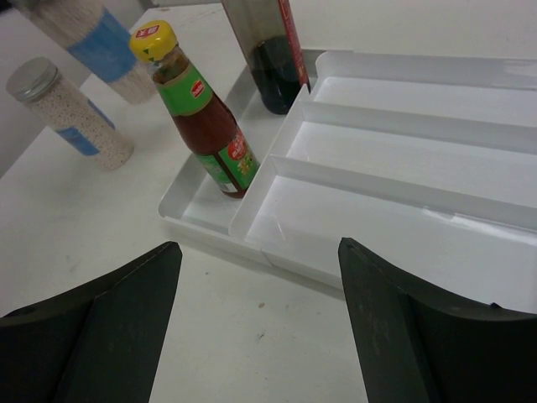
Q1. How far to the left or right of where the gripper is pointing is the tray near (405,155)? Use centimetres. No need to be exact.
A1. Right by 15 cm

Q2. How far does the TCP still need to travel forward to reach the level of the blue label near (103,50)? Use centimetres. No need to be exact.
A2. 24 cm

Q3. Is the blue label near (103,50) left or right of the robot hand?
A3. Left

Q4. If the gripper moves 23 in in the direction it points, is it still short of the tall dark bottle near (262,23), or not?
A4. Nope

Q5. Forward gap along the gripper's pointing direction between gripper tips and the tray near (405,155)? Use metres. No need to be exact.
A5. 0.17 m

